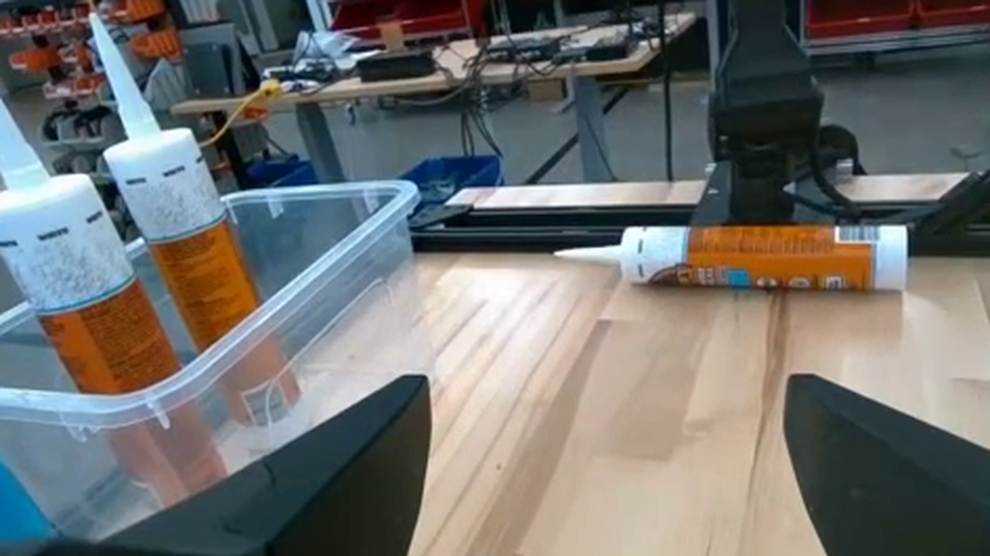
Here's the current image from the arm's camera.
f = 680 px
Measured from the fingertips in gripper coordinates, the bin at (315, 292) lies 0.13 m left, 0.06 m down and 0.23 m forward.
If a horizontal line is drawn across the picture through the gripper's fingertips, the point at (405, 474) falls below it.
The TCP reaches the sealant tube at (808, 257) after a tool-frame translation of 0.18 m right, 0.09 m down and 0.39 m forward.
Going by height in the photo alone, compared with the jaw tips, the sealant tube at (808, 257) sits higher.
